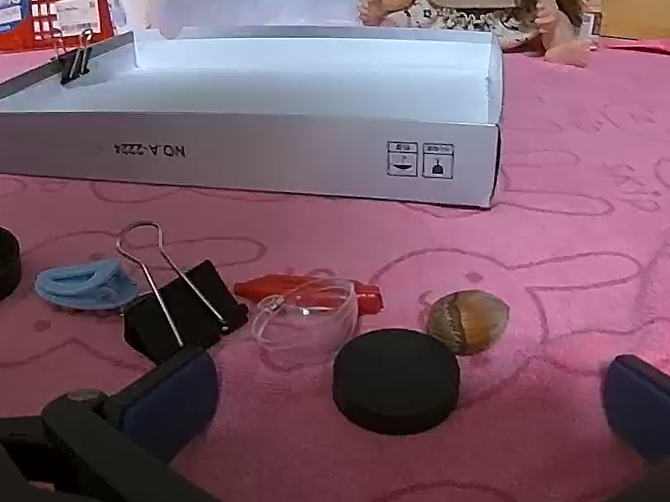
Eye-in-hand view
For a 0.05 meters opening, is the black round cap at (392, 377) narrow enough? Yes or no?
Yes

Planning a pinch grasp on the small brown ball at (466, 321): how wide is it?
About 0.020 meters, judging by the image.

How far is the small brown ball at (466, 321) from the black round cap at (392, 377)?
The distance is about 0.026 meters.

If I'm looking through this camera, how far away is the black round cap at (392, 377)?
That's 0.154 meters.

